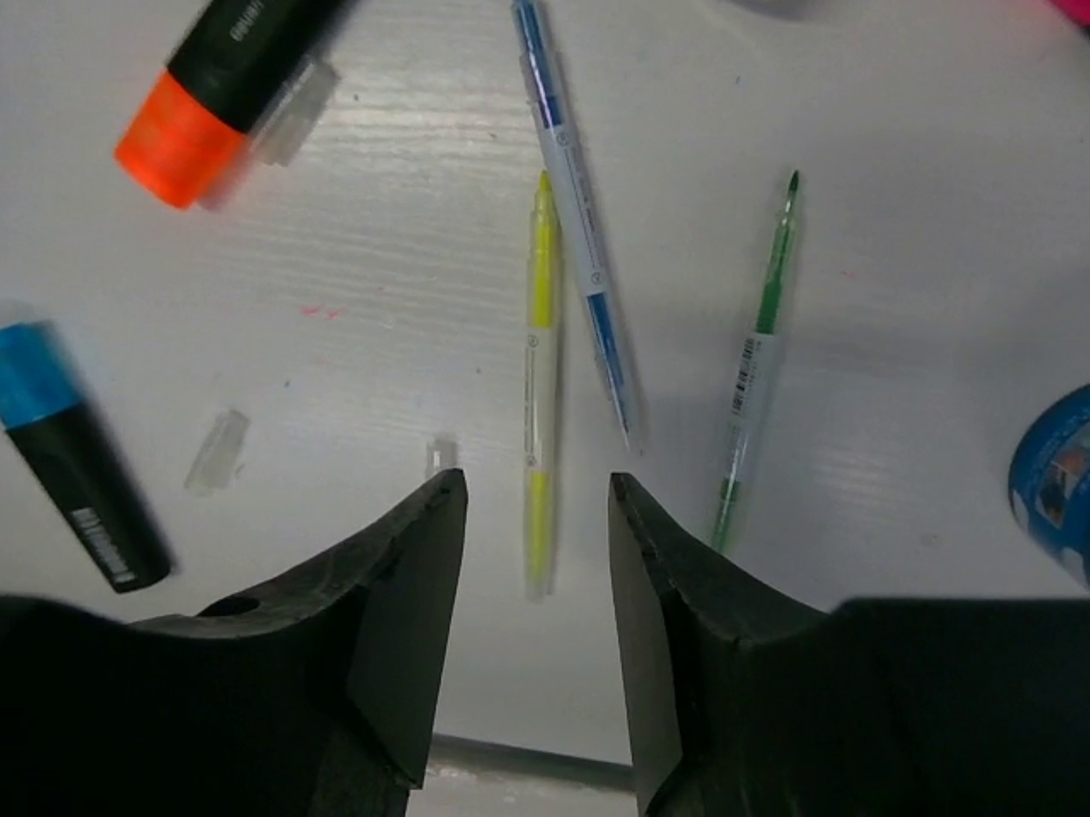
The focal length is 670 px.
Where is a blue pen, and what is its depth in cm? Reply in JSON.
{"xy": [566, 165], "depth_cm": 19.2}
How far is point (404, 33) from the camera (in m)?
0.189
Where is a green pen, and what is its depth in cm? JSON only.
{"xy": [758, 365], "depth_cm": 20.4}
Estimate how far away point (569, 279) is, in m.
0.207
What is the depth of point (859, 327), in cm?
20.0
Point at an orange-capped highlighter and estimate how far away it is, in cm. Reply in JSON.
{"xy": [229, 68], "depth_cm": 18.3}
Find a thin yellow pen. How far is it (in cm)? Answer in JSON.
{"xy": [542, 305], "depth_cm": 20.9}
